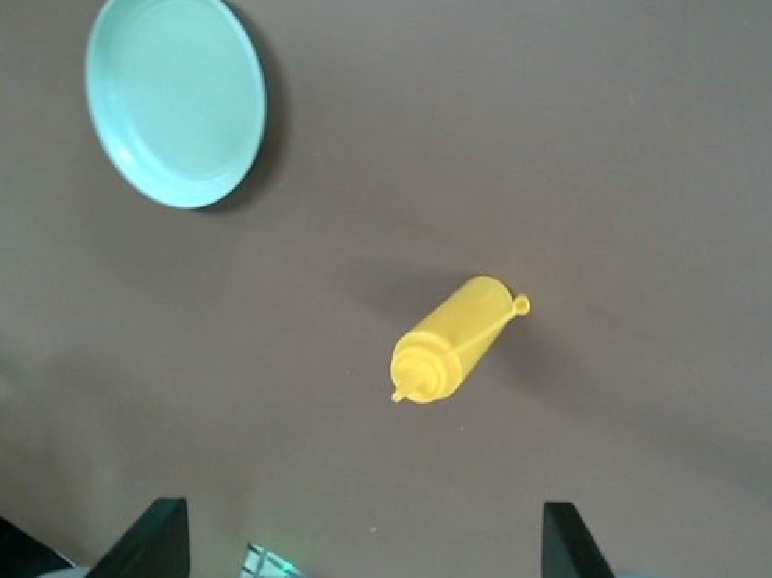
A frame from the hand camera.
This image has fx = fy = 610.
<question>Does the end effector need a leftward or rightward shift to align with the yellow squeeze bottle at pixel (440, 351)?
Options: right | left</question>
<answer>right</answer>
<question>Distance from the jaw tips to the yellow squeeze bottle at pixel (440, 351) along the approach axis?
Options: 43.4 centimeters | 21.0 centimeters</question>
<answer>21.0 centimeters</answer>
